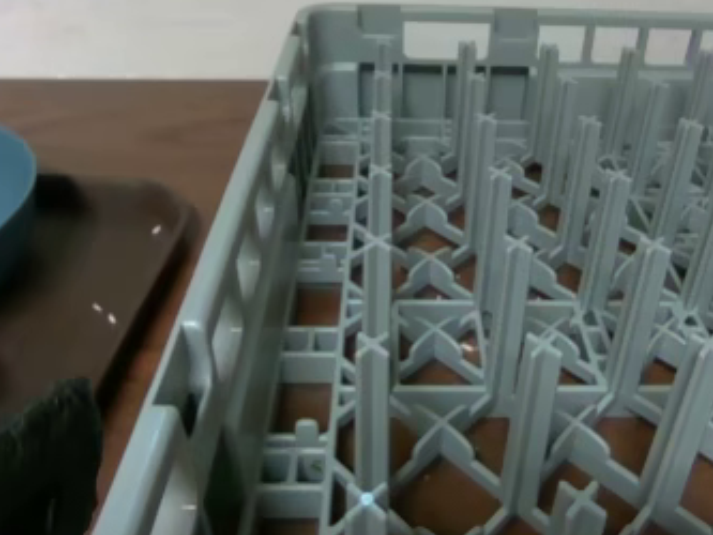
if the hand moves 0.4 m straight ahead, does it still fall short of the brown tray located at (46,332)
no
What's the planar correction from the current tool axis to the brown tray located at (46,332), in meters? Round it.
left: 0.19, down: 0.13
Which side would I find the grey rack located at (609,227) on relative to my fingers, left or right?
right
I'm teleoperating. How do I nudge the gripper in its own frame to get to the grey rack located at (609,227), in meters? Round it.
right: 0.08, down: 0.08, forward: 0.21
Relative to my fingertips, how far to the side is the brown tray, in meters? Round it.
left: 0.19
